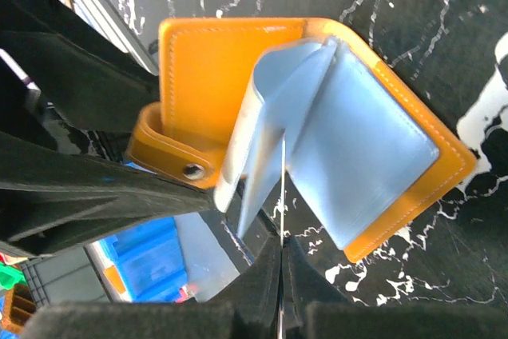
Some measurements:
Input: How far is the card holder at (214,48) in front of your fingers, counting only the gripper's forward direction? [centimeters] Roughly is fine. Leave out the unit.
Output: 4
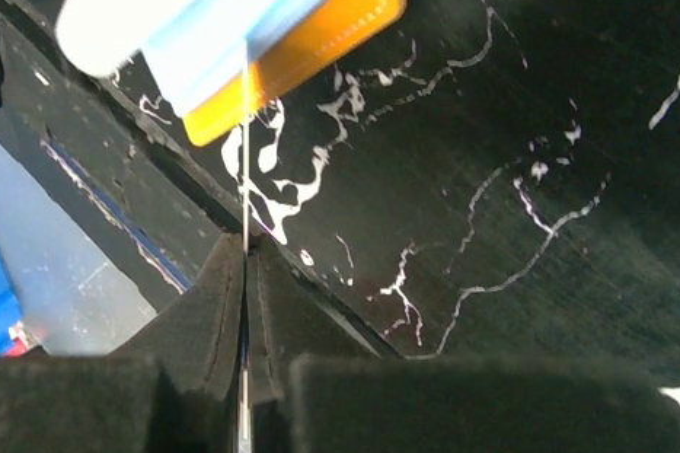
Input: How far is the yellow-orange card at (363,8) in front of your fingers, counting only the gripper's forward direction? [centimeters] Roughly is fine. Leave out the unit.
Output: 4
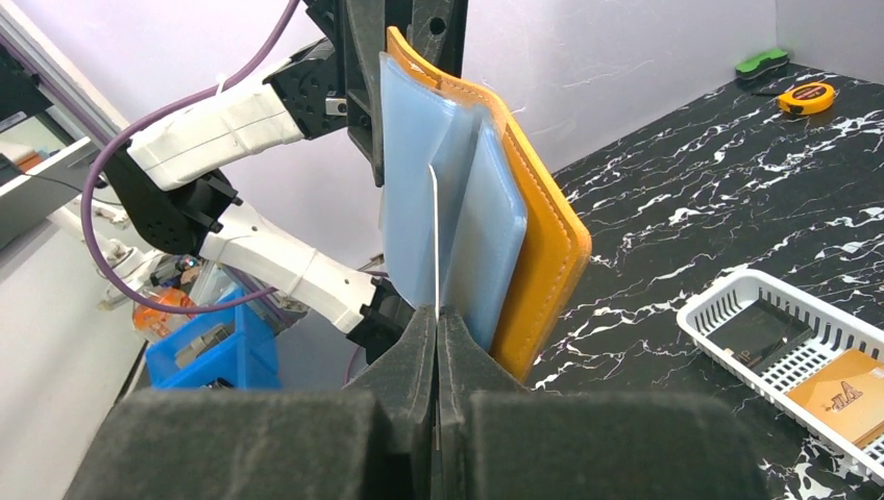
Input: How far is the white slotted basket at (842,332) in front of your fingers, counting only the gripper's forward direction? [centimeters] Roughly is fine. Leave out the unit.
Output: 12
